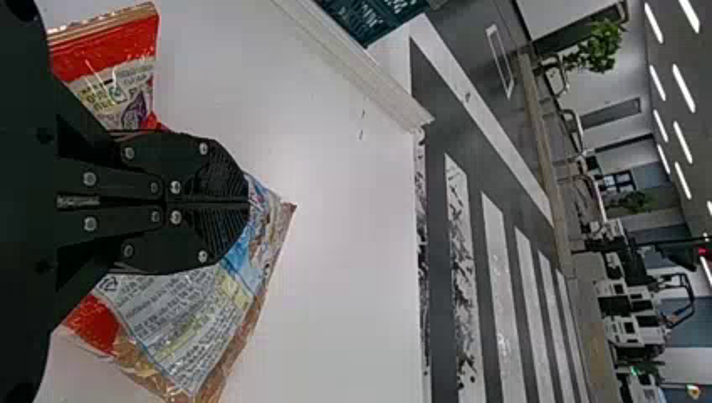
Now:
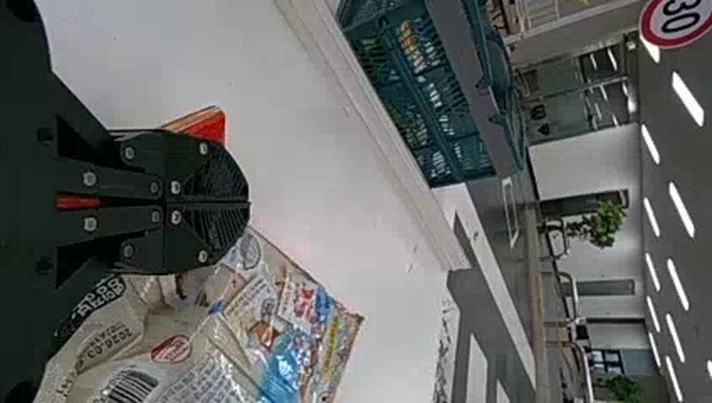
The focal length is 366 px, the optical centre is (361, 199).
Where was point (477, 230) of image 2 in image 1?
[468, 91]
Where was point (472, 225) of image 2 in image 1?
[462, 86]
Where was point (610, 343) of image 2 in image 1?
[620, 165]
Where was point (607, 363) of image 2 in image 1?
[618, 184]
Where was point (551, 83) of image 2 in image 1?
out of view
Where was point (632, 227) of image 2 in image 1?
[633, 42]
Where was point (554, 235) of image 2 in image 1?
[552, 74]
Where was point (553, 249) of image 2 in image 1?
[552, 88]
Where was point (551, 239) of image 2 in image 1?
[549, 78]
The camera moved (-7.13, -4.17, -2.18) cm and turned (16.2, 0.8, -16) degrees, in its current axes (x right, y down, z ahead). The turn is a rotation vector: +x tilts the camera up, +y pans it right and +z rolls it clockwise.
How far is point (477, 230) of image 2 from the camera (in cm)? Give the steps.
In image 1: (468, 91)
Lens distortion: small
Without the rotation = (468, 91) rotated by (-16.2, -0.8, 16) degrees = (470, 228)
Shift in x = 470 - 477 = -7 px, too small to triangulate
Depth by eye ~ 398.2 cm
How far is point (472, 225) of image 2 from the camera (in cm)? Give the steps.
In image 1: (462, 86)
Lens distortion: small
Without the rotation = (462, 86) rotated by (-16.2, -0.8, 16) degrees = (465, 222)
Shift in x = 465 - 472 = -7 px, too small to triangulate
Depth by eye ~ 382.0 cm
